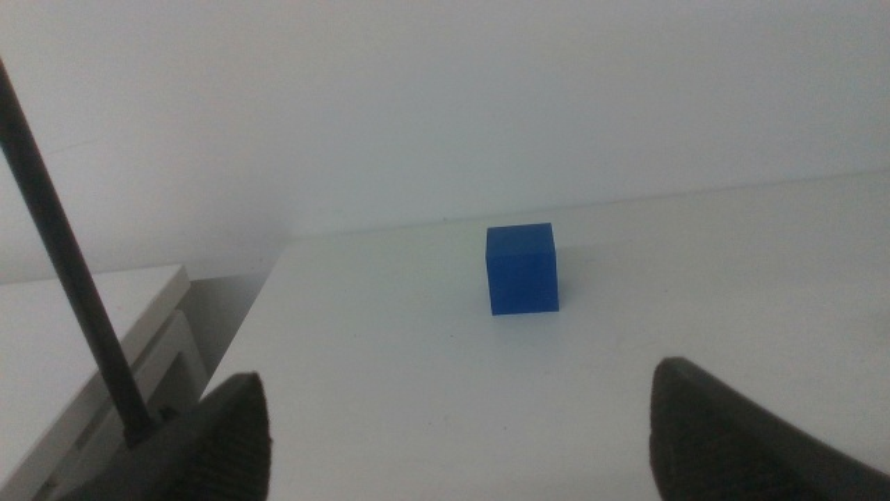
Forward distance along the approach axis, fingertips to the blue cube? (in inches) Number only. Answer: 12.5
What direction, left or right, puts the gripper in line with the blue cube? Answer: right
